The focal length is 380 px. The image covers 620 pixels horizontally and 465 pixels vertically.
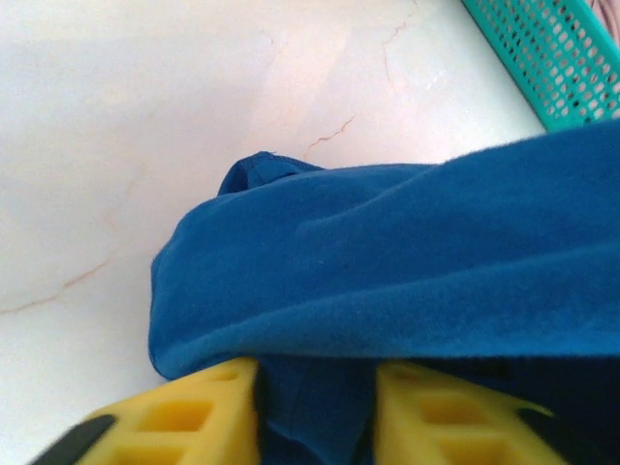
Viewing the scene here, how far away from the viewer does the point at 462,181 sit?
0.08m

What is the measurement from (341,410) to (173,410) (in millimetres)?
36

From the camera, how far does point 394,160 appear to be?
0.34 metres

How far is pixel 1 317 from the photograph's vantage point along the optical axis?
198 millimetres

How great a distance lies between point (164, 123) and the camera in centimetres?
27.2

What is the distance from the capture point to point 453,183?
78mm

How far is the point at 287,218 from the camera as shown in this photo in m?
0.12

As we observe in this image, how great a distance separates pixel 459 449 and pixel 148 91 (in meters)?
0.29

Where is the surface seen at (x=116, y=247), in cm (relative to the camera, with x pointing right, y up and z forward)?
(-11.8, -1.0, 23.1)

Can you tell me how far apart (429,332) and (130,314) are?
0.20 metres

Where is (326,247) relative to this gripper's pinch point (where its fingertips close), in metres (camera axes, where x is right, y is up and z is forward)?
(0.002, 0.031, 0.000)

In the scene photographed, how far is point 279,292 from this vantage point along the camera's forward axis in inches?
3.72

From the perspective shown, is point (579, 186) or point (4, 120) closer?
point (579, 186)

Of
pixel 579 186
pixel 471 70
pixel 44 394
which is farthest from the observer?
pixel 471 70

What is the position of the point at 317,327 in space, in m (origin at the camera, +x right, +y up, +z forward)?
(0.001, -0.018, 0.073)

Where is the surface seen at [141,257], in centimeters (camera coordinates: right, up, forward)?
(-10.4, -1.6, 23.5)

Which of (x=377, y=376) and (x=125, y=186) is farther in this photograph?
(x=125, y=186)

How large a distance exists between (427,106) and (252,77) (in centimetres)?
18.1

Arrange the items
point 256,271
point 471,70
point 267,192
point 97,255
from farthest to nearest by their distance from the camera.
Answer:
point 471,70 > point 97,255 > point 267,192 > point 256,271

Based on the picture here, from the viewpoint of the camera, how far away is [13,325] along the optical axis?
19.9 centimetres

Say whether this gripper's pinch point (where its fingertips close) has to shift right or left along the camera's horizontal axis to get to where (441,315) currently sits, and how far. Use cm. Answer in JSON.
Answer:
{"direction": "right", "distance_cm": 1.9}

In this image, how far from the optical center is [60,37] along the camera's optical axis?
26.6 cm

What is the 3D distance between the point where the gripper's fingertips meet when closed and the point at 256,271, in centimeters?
3.1

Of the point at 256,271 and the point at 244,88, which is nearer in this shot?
the point at 256,271

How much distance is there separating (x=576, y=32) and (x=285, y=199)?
1.351ft

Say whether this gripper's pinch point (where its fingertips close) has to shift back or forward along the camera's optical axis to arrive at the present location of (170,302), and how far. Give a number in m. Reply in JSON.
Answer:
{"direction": "forward", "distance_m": 0.022}

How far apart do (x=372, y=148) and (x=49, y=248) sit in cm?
25.1
